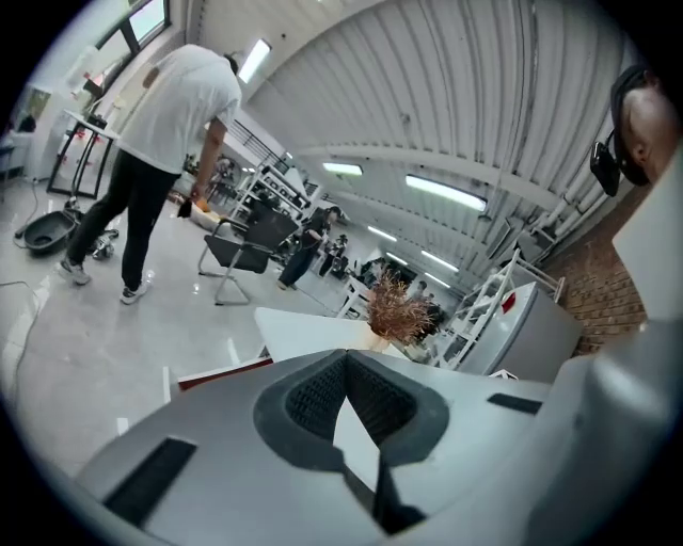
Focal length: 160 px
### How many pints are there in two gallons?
16 pints

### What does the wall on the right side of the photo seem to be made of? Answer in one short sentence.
It seems to be made of brown brick.

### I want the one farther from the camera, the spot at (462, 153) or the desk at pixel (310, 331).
The spot at (462, 153)

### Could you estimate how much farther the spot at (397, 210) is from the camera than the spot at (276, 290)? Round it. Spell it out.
Six feet

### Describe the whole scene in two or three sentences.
This is a fisheye view of a large indoor workspace with a shiny pale floor and a curved ceiling fitted with long bright lights. A person bends forward on the left near a chair, and other people are further back among furniture and equipment. The gripper's dark jaws are in the foreground, with a bushy reddish-brown plant-like object beyond them.

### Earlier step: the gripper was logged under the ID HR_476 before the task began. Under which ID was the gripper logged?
HR_476

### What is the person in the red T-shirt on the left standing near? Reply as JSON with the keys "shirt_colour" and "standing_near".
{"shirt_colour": "white, not red", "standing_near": "a black chair with a metal frame"}

